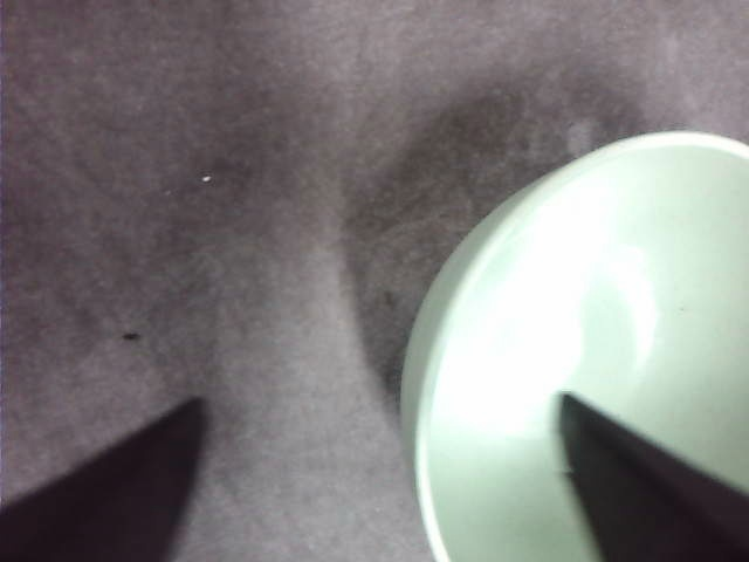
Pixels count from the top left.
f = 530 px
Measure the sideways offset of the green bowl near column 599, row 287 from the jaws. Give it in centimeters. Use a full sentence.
In the left-right direction, the green bowl near column 599, row 287 is displaced from the claw by 7.1 cm right.
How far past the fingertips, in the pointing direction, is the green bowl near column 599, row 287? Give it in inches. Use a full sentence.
Projected onto the approach axis, the distance from the fingertips to the green bowl near column 599, row 287 comes to 2.3 in.
